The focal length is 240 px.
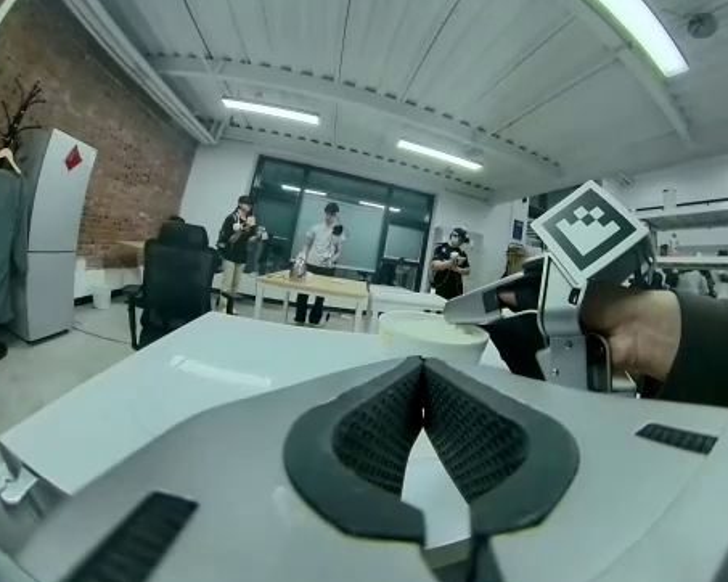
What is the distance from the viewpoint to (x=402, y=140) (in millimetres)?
2527

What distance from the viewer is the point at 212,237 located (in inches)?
157.63

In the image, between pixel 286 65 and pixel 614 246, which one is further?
pixel 286 65

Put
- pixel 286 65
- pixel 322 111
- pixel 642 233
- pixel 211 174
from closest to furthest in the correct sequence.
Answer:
pixel 642 233
pixel 286 65
pixel 322 111
pixel 211 174

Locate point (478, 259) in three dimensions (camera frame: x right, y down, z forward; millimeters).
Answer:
(2301, -589, 4537)

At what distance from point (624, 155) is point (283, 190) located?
548.9 centimetres

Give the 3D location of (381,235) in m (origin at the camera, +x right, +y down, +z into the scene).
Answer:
(0.328, -1.082, 4.686)

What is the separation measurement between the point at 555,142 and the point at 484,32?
1.849 metres

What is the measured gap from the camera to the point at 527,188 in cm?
338.5

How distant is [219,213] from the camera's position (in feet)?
12.998

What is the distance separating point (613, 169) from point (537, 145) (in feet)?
3.775

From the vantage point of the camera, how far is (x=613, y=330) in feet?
0.390

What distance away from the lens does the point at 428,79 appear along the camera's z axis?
173.5 cm

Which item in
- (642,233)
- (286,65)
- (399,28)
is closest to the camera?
(642,233)

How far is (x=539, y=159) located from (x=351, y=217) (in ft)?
11.263

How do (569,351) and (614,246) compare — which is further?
(569,351)

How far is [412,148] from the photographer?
263.6 centimetres

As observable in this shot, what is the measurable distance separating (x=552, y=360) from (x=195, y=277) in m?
1.922

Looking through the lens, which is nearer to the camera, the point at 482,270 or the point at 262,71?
the point at 262,71

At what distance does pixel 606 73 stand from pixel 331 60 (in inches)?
100.39

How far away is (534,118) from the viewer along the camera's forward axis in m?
1.772

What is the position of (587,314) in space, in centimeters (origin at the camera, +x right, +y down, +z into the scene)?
(14.8, 2.4, 12.4)

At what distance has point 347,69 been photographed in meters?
1.848
